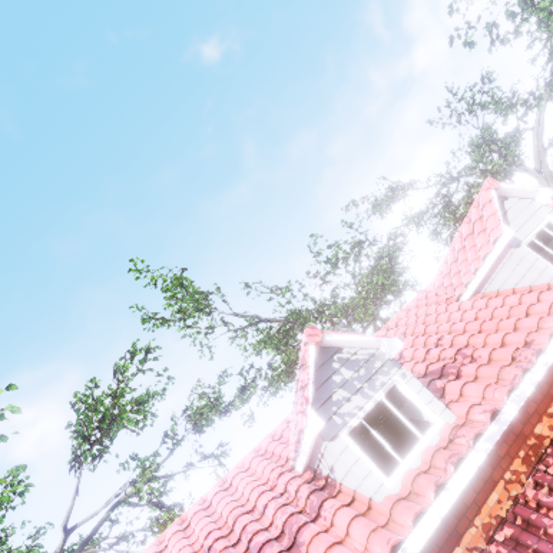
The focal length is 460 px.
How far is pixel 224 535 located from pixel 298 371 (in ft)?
11.4

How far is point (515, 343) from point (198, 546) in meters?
7.31

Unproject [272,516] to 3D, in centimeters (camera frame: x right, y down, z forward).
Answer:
(3, 424, 886)

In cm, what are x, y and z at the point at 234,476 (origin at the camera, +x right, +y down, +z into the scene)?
(-86, 457, 1153)

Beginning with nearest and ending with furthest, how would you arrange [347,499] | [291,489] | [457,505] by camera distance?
[457,505]
[347,499]
[291,489]

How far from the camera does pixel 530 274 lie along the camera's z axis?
32.3ft

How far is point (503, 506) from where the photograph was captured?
281 inches

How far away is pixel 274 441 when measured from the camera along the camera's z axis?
38.8 feet

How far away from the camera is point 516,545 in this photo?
6709mm

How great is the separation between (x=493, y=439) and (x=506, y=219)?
5435mm

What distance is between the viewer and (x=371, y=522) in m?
6.98

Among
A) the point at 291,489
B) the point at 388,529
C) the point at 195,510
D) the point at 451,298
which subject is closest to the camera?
the point at 388,529

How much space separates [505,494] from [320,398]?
325 centimetres

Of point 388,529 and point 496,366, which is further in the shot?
point 496,366

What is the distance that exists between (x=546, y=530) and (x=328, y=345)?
13.8 feet

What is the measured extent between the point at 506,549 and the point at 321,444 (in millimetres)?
3039

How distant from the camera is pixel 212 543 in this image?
941 centimetres

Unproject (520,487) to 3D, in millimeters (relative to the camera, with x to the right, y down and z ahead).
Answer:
(3936, 3342, 7270)

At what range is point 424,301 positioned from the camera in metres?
13.7

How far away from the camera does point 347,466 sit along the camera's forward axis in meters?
7.49

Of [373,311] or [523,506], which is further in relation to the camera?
[373,311]

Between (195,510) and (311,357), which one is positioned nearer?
(311,357)

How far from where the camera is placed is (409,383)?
26.8ft
